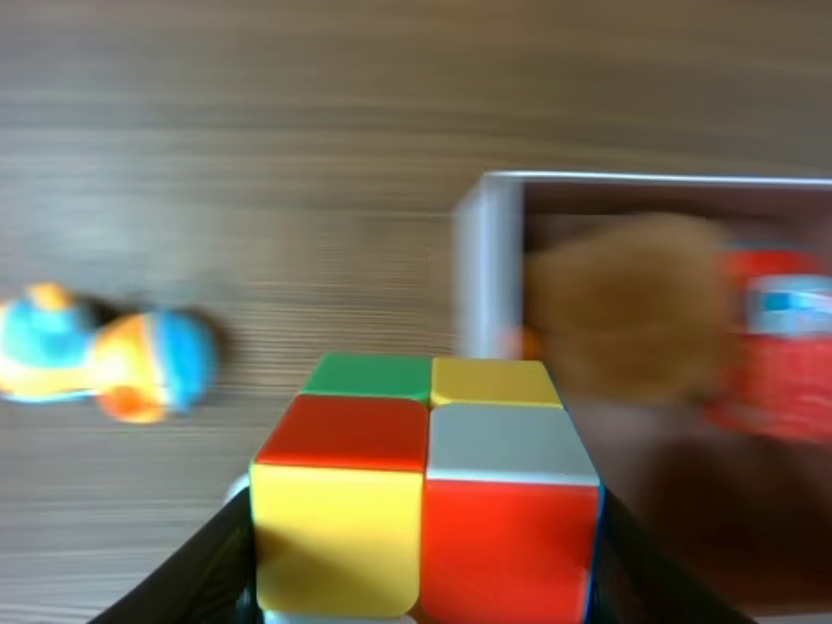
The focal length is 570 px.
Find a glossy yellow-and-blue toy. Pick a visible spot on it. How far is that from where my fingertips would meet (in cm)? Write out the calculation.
Where the fingertips would meet: pixel (423, 512), depth ~ 9.5 cm
Glossy yellow-and-blue toy: pixel (44, 356), depth ~ 25.2 cm
Forward = object depth - fingertip depth = 25.2 - 9.5 = 15.7 cm
Right of the fingertips ~ -17.3 cm
Down from the fingertips ~ -1.5 cm
Straight-line distance = sqrt(forward**2 + right**2 + down**2) = sqrt(15.7**2 + (-17.3)**2 + (-1.5)**2) = 23.4 cm
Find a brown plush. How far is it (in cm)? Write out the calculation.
Location: (626, 286)
Edge pixels: (526, 309), (732, 309)
Size in the image = 732 - 526 = 206 px
Real size ~ 9.1 cm
Distance from the camera = focal length * real size / size in the image = 570 * 9.1 / 206 = 25.2 cm
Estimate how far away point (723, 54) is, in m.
0.327
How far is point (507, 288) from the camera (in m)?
0.269
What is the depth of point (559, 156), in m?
0.319
